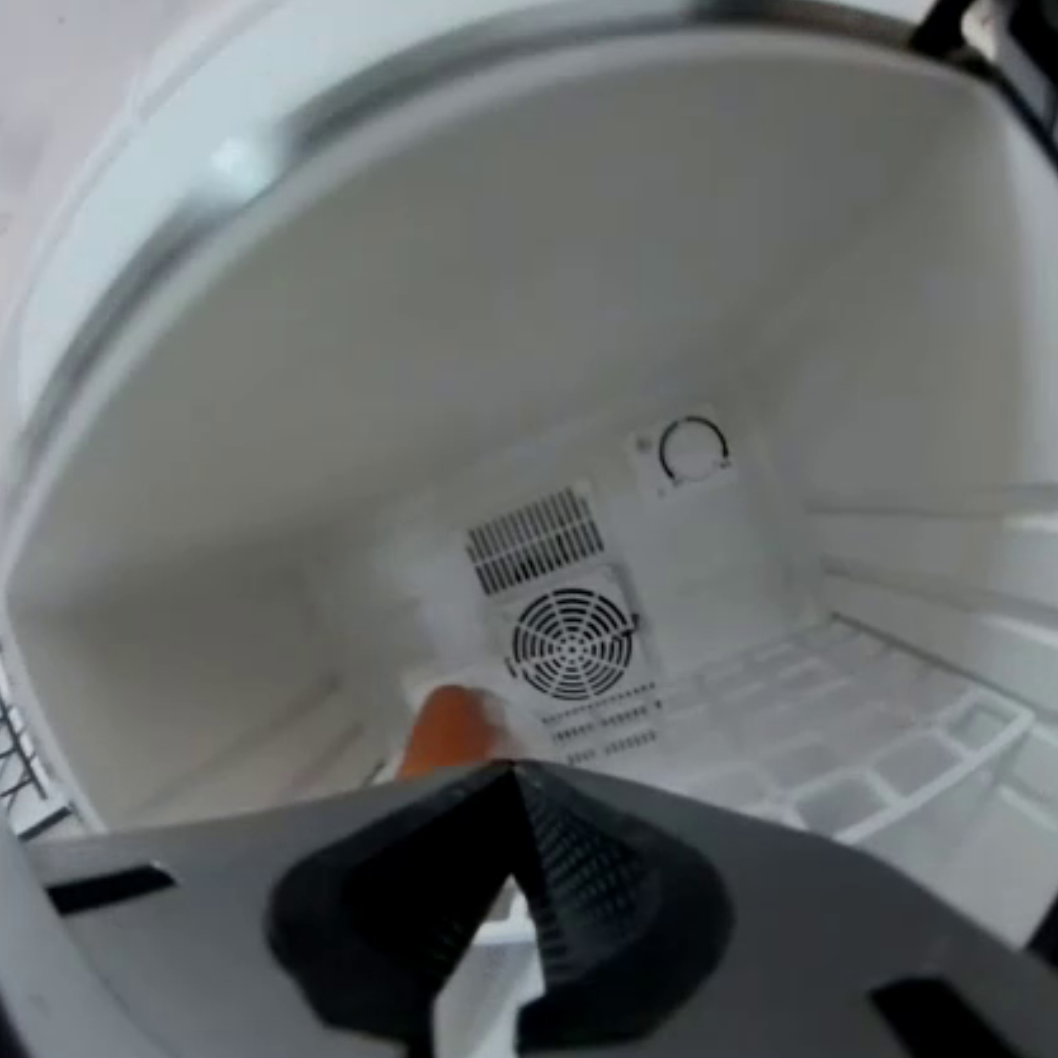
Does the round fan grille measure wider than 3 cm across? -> yes
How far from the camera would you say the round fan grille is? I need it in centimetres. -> 24.2
